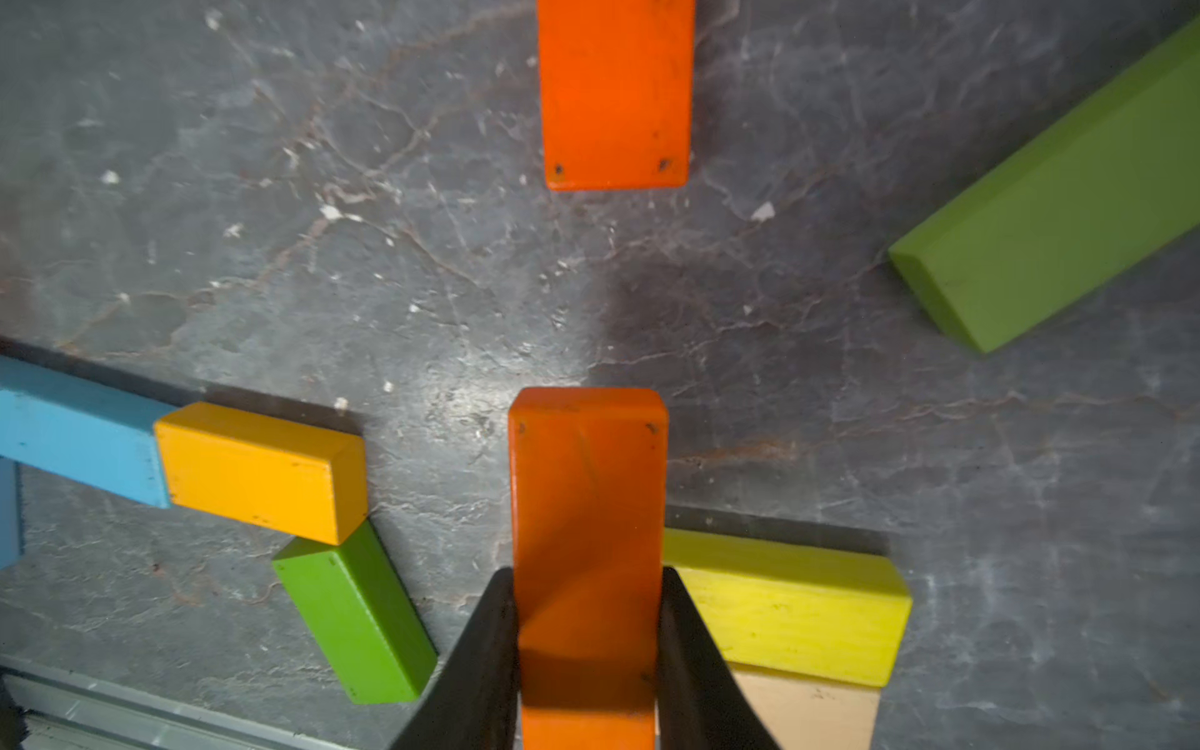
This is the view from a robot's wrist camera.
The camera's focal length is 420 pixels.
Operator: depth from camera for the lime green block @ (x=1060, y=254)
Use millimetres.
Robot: The lime green block @ (x=1060, y=254) sits about 78 mm away.
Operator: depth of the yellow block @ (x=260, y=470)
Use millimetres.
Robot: Somewhere near 127 mm.
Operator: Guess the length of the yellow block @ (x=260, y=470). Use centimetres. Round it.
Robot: It's about 6 cm long.
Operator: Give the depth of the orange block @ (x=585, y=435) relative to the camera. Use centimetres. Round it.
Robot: It's roughly 8 cm from the lens.
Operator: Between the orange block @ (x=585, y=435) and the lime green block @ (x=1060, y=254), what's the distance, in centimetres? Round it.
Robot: 9 cm or so.
